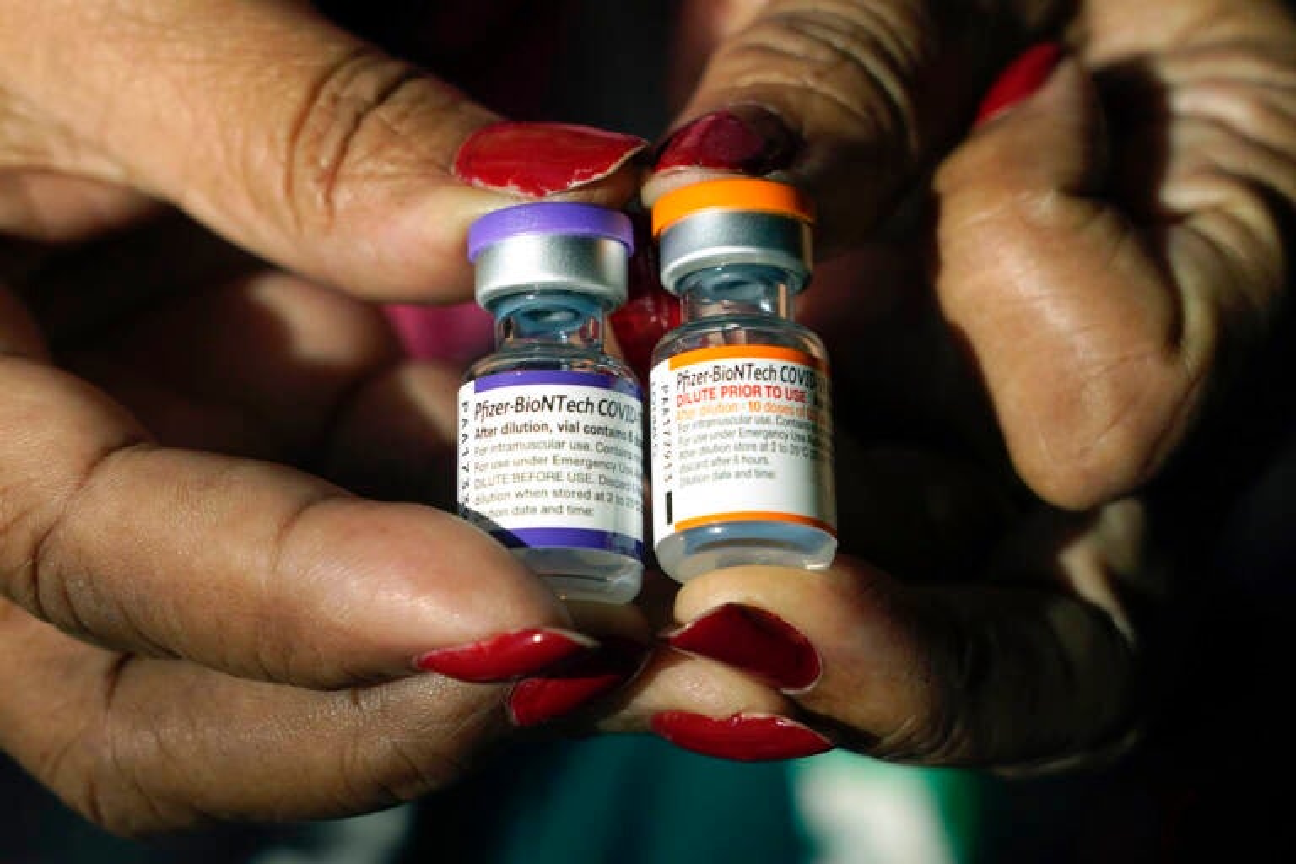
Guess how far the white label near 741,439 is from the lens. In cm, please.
about 18.4 cm

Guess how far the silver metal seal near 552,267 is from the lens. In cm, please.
about 19.0 cm

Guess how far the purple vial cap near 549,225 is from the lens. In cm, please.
about 19.1 cm

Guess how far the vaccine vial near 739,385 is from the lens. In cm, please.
about 18.5 cm

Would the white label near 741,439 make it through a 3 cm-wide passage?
yes

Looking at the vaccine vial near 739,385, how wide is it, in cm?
about 1.6 cm

